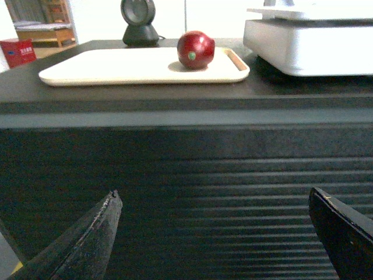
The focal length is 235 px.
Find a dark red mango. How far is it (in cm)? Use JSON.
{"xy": [195, 50], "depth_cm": 35.4}
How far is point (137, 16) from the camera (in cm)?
63.0
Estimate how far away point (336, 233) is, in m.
0.082
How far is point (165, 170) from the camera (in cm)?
32.7
